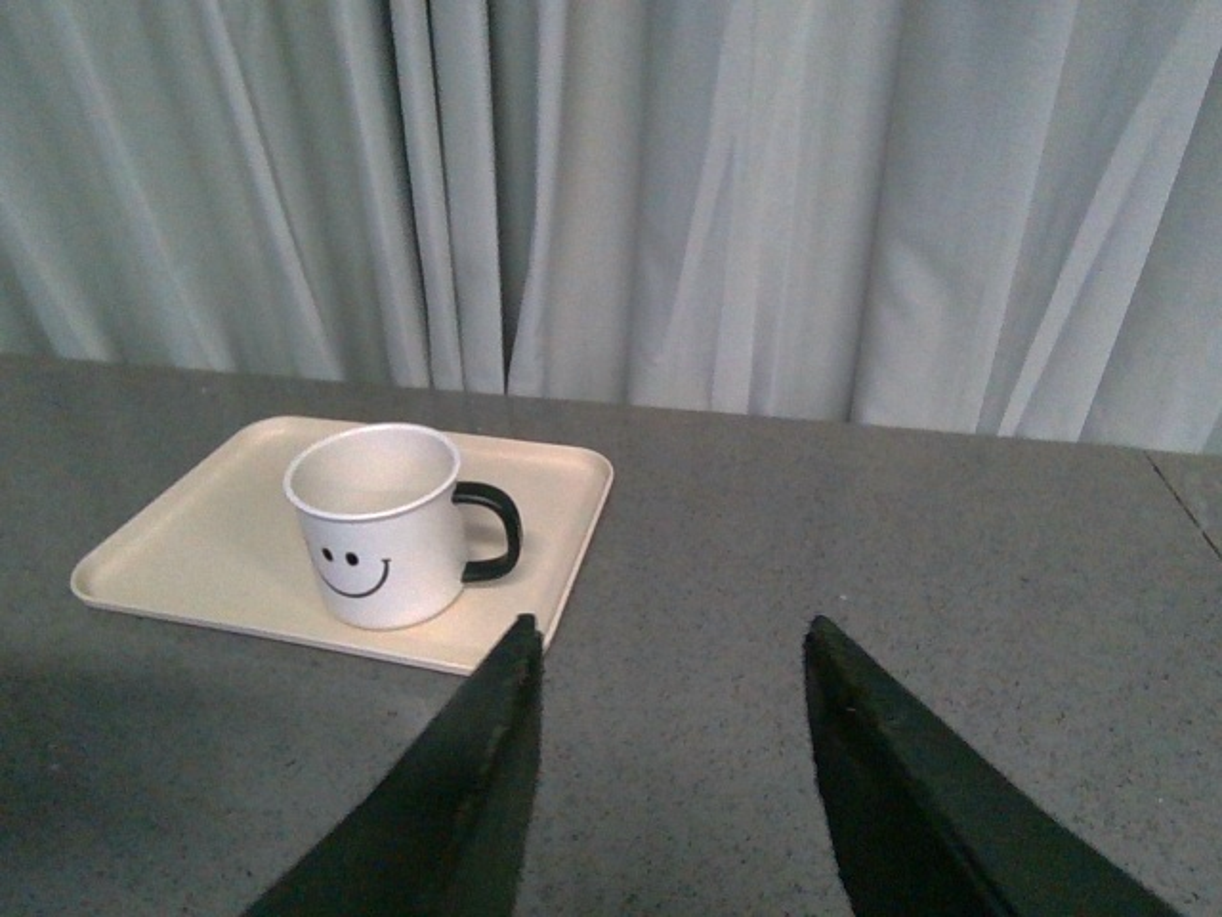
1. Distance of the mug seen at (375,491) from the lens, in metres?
About 0.46 m.
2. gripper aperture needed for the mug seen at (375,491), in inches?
About 4 in.
